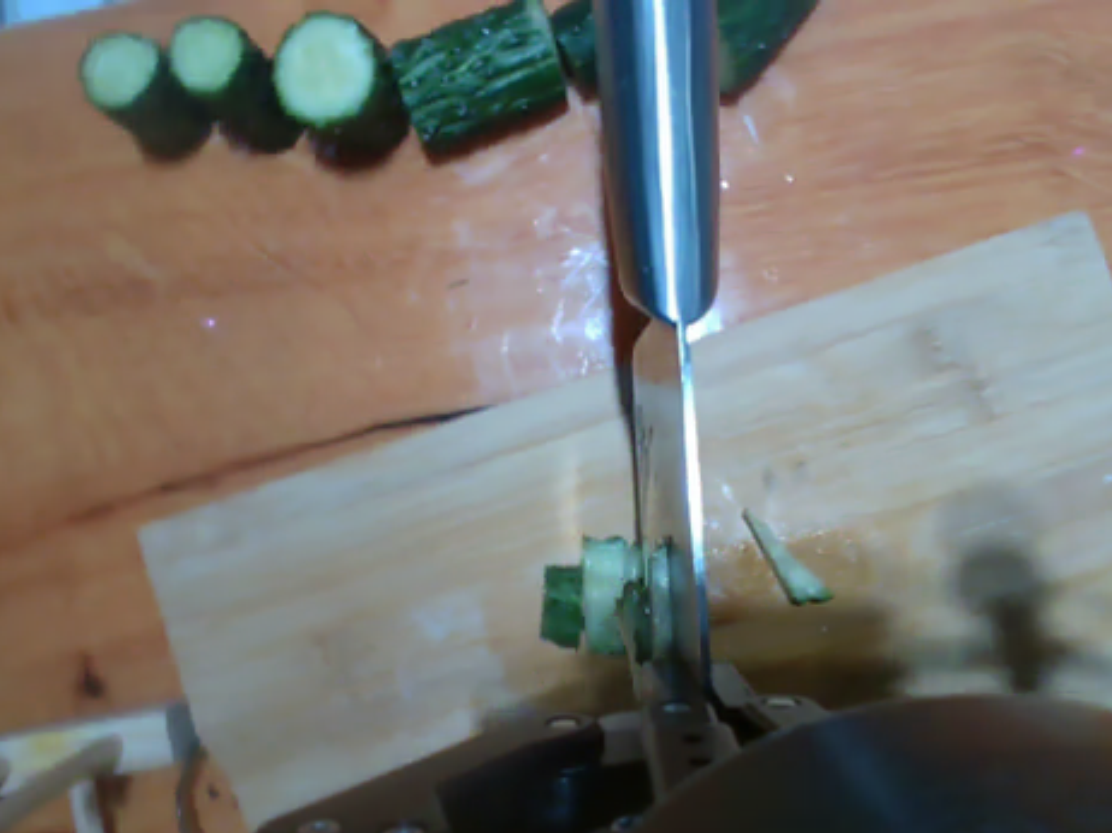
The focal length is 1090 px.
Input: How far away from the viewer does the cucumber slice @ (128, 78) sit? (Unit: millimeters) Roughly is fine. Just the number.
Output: 358
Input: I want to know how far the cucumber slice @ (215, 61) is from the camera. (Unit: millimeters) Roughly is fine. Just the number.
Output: 351
